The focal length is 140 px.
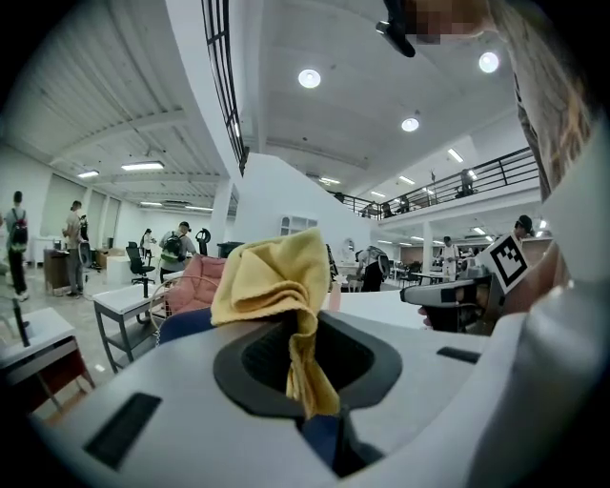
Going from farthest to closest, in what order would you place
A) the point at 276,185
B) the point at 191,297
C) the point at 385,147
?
1. the point at 385,147
2. the point at 276,185
3. the point at 191,297

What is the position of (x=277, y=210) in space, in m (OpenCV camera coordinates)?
(-0.682, -0.834, 3.703)

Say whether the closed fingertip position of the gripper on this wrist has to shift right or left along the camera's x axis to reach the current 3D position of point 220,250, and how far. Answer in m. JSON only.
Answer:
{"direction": "left", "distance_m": 1.374}

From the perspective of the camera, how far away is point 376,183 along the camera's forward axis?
309.85 inches

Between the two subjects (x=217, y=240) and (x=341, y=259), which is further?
(x=341, y=259)

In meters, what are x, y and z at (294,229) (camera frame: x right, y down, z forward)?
(-0.227, -0.326, 3.695)

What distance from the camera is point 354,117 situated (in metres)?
4.361

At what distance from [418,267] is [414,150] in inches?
206.79

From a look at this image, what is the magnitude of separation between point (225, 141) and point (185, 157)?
1.084 metres

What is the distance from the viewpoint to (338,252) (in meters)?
4.070

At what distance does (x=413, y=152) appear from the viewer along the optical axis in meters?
5.123

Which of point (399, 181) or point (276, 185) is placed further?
point (399, 181)

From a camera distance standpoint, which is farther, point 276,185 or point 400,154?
point 400,154

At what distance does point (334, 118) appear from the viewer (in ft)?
15.064

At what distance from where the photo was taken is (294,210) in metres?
3.823

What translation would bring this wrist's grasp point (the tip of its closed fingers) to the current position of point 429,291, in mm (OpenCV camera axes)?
(190, 25, 69)

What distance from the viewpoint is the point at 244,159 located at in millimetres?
3763

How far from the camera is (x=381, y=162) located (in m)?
6.534

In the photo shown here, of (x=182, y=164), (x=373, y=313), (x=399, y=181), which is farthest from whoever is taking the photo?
(x=399, y=181)

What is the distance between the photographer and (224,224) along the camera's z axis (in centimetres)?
269.7

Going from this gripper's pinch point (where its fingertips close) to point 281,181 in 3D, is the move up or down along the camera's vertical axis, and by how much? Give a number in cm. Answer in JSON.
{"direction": "up", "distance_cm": 174.9}

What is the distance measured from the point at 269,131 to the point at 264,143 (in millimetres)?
624

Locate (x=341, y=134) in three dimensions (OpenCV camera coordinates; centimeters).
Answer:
(167.2, -473.0, 539.9)

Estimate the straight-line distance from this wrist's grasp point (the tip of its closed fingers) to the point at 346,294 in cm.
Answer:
98.1

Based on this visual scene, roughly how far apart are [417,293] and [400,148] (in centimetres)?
785.4

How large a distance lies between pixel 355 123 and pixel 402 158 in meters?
3.084

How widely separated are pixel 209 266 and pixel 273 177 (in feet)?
10.408
